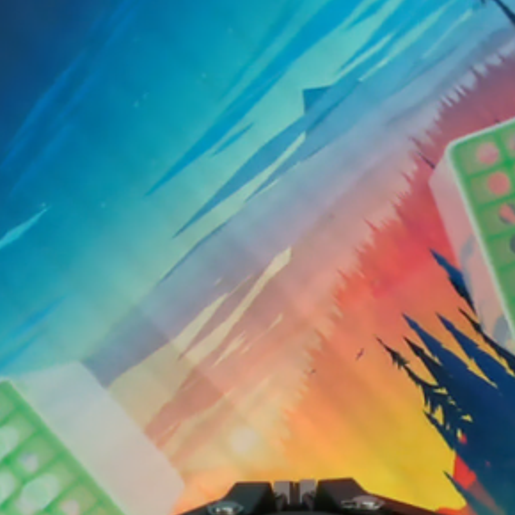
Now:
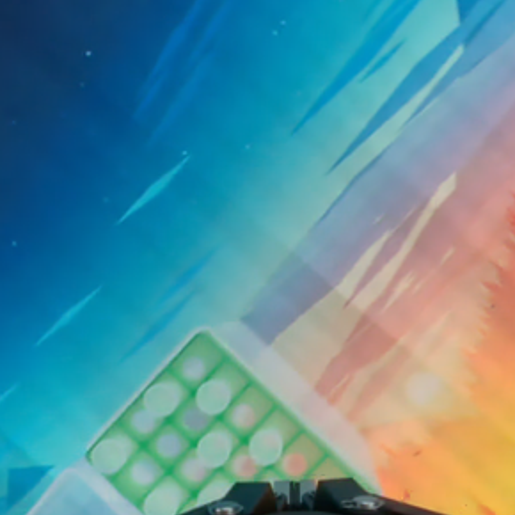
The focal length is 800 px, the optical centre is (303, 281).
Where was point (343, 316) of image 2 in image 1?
[176, 368]
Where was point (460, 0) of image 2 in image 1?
[307, 93]
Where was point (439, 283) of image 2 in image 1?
[266, 346]
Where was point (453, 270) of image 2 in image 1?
[280, 336]
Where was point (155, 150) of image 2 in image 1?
[18, 199]
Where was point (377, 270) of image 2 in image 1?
[211, 329]
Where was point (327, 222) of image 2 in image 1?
[169, 281]
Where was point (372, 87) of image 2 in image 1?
[221, 162]
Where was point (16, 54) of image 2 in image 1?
out of view
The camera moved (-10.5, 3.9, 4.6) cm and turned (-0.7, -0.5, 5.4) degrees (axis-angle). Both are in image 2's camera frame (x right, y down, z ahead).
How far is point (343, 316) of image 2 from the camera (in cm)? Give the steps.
In image 1: (176, 368)
Lens distortion: small
With the camera's turn undone = (176, 368) rotated by (0.7, 0.5, -5.4) degrees = (192, 369)
Parallax in x = 192 - 343 = -151 px
Pixels from centre = 192 - 303 = -111 px
Depth = (focal length * move right - pixels from centre * move ahead) / parallax = (800 * (-10.5) - (-111) * 4.6) / (-151) = (-8400 - (-510.6)) / (-151) = -7889.4 / (-151) = 52.2 cm
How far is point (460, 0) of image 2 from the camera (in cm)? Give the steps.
In image 1: (307, 93)
Lens distortion: small
With the camera's turn undone = (307, 93) rotated by (0.7, 0.5, -5.4) degrees = (296, 83)
Parallax in x = 296 - 460 = -164 px
Pixels from centre = 296 - 303 = -7 px
Depth = (focal length * move right - pixels from centre * move ahead) / parallax = (800 * (-10.5) - (-7) * 4.6) / (-164) = (-8400 - (-32.2)) / (-164) = -8367.8 / (-164) = 51.0 cm
